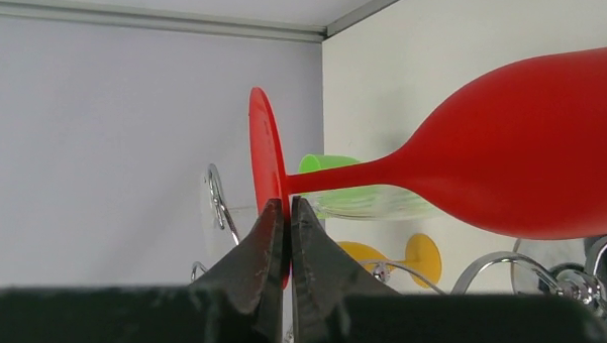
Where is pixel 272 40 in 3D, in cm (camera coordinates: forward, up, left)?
(86.2, 26.3, 6.3)

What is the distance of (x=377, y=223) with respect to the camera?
0.719 meters

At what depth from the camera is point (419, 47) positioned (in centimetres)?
61.0

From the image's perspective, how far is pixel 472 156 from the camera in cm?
13.5

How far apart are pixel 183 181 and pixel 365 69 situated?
38.4 cm

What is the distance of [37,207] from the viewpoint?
70.6 centimetres

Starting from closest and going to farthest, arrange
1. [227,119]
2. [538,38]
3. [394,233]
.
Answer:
[538,38]
[394,233]
[227,119]

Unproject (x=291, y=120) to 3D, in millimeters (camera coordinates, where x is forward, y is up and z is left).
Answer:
(883, 104, 25)

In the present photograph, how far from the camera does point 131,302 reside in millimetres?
33

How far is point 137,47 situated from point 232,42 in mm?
176

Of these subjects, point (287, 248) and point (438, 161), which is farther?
point (438, 161)

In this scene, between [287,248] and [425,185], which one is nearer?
[287,248]

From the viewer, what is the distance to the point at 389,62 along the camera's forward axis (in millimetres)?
677

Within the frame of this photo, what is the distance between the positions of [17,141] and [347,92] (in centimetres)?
56.4

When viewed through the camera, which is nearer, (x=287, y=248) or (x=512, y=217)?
(x=287, y=248)

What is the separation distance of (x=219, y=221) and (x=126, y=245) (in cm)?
53.3

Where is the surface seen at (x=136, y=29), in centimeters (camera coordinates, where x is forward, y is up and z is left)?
(75.9, 25.4, 29.8)

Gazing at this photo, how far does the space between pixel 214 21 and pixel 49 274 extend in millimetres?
525

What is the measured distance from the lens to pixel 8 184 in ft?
2.255

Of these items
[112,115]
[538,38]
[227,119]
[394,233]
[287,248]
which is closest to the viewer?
[287,248]

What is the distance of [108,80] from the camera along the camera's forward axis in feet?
2.435

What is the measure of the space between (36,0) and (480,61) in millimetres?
682

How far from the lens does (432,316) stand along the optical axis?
0.106 ft
